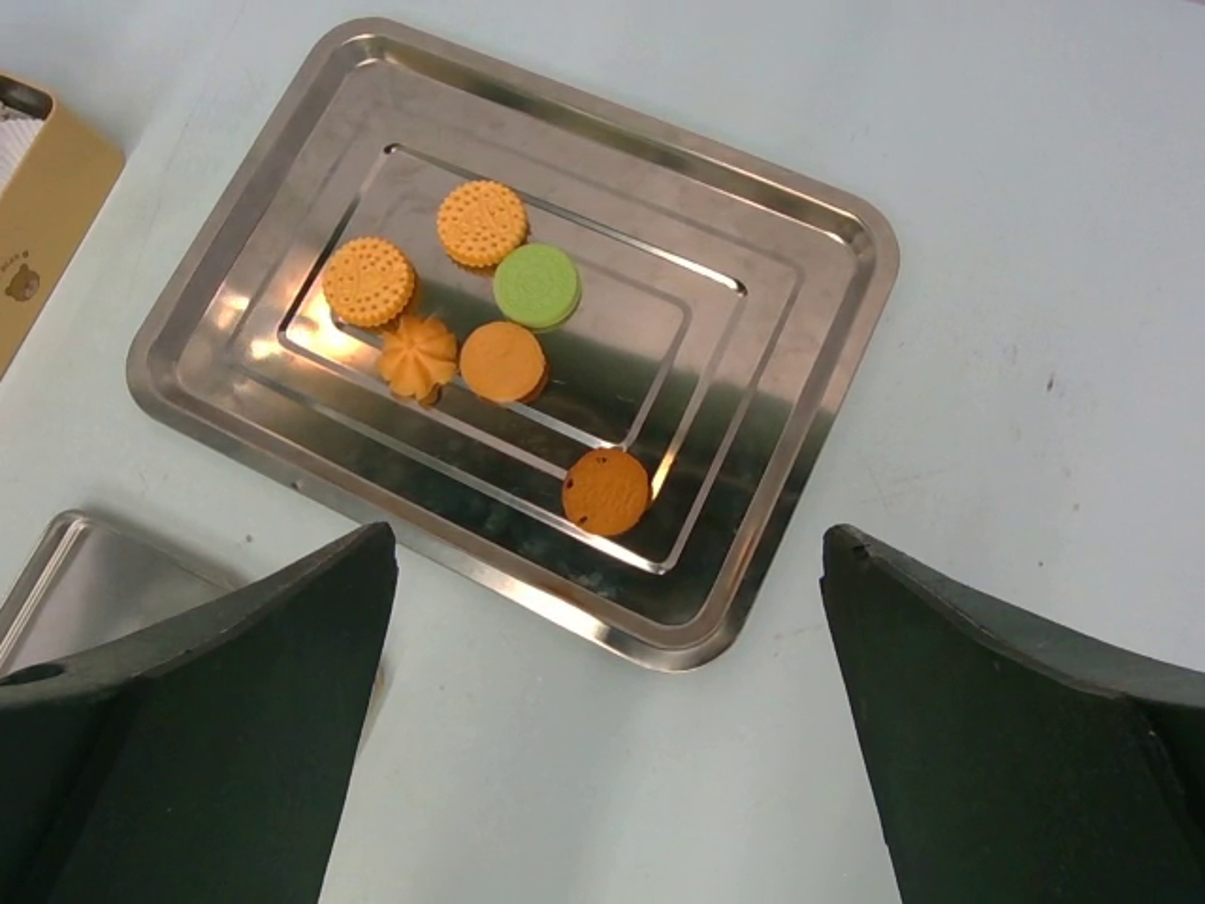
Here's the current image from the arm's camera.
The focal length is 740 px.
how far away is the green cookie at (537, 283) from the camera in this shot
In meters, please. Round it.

0.38 m

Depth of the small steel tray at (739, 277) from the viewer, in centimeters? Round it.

38 cm

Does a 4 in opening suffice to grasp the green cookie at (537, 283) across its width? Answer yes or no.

yes

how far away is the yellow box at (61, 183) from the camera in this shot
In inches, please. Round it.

15 in

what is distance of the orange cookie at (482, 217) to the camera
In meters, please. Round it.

0.39 m

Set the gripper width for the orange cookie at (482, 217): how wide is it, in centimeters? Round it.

5 cm

